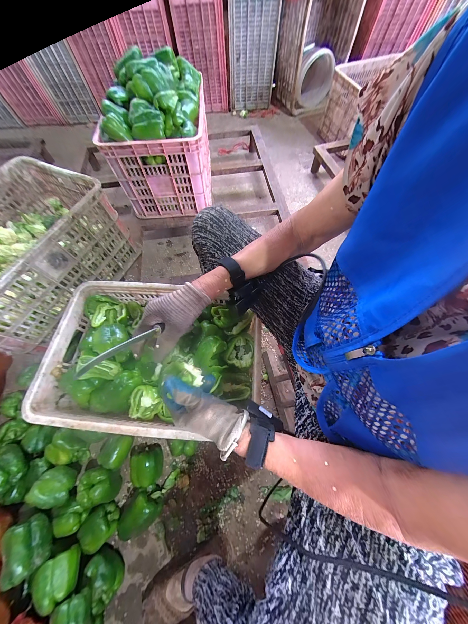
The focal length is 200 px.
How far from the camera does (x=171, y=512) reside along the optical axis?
0.565 metres

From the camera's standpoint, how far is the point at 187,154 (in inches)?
26.00

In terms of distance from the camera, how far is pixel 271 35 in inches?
48.81

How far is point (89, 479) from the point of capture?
0.539 meters

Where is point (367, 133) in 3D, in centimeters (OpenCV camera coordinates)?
(13.7, -18.4, 20.3)

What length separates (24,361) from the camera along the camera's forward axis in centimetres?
73.2

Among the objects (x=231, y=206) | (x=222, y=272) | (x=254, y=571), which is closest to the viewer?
(x=222, y=272)

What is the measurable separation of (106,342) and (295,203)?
114.6 centimetres

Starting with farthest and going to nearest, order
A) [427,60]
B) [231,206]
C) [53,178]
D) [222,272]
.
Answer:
[231,206] → [53,178] → [222,272] → [427,60]

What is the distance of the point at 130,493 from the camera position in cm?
59.1

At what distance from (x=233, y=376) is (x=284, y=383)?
0.902ft

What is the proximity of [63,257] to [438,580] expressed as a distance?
35.32 inches

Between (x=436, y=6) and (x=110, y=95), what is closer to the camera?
(x=110, y=95)

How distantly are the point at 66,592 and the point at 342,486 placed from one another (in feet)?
2.211

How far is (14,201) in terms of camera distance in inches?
24.90

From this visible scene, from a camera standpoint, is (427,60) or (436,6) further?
(436,6)

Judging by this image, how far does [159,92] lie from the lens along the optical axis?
0.604m

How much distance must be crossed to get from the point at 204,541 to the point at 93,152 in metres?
1.727

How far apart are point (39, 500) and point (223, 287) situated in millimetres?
722

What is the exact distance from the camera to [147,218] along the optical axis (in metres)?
0.857

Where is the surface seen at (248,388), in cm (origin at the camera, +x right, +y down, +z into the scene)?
(3.6, 19.5, 50.2)

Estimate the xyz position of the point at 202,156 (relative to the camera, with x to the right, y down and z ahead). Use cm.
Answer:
(-11.2, -54.4, 68.8)

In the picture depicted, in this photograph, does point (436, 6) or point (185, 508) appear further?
point (436, 6)
